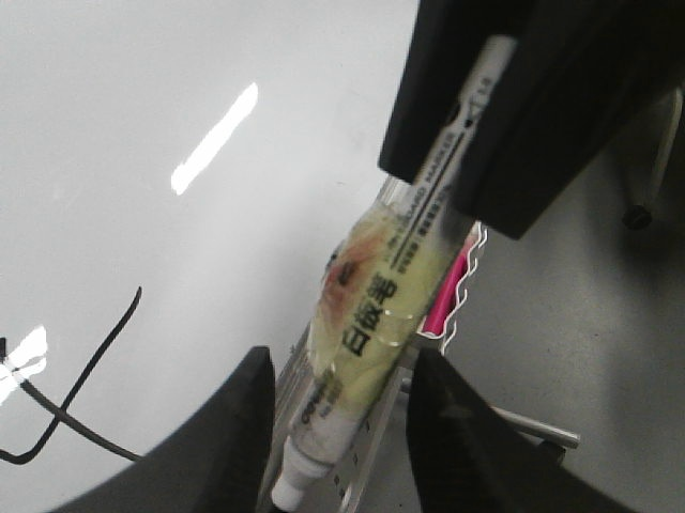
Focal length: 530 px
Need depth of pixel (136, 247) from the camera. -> Approximately 22.8 centimetres.
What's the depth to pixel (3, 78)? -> Approximately 21.1 centimetres.
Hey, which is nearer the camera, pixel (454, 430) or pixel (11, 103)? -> Pixel (454, 430).
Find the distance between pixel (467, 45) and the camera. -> Approximately 9.7 centimetres.
